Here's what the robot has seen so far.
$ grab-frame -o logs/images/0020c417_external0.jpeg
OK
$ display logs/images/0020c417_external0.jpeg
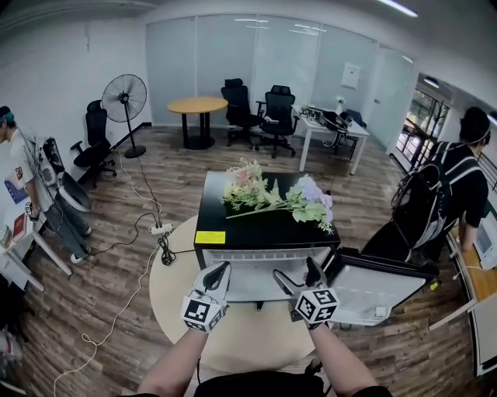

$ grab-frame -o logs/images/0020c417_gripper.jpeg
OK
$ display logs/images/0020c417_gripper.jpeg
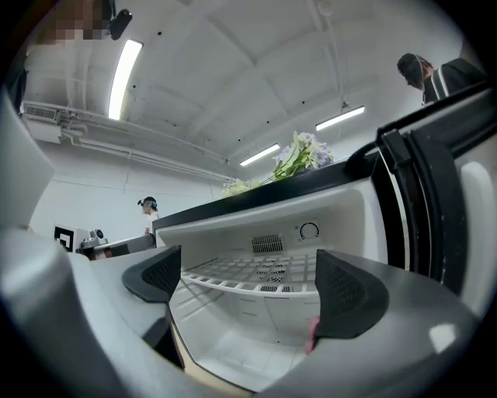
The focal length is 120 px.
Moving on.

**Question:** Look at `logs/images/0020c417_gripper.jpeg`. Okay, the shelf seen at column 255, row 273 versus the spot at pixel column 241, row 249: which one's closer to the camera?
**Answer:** The shelf seen at column 255, row 273

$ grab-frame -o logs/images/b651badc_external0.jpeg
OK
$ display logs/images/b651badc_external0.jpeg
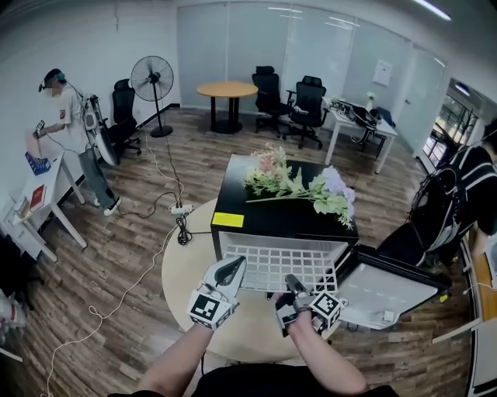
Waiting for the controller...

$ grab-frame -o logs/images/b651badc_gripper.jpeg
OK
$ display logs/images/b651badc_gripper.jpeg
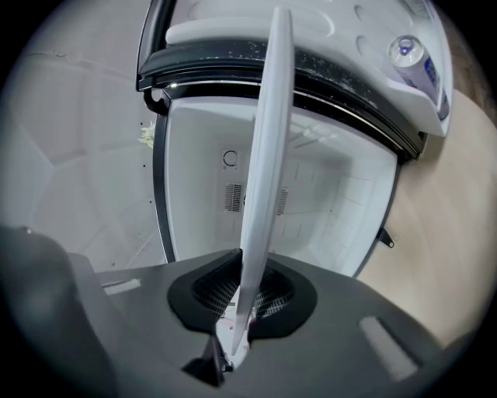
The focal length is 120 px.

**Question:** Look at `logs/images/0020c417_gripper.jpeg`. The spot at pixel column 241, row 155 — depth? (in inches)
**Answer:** 171.8 inches

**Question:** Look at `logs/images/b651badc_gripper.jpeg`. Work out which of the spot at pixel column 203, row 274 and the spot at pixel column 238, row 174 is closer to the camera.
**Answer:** The spot at pixel column 203, row 274

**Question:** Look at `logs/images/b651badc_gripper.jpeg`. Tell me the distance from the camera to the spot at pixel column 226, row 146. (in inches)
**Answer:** 13.0 inches

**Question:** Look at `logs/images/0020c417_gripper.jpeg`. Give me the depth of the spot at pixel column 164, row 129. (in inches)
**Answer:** 102.1 inches

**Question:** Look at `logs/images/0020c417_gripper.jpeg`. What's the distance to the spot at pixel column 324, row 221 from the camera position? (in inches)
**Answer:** 10.4 inches

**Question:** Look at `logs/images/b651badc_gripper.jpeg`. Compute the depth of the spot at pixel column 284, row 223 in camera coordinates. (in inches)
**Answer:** 15.8 inches

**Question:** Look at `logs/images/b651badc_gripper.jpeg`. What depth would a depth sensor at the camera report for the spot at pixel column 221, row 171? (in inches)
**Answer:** 14.0 inches

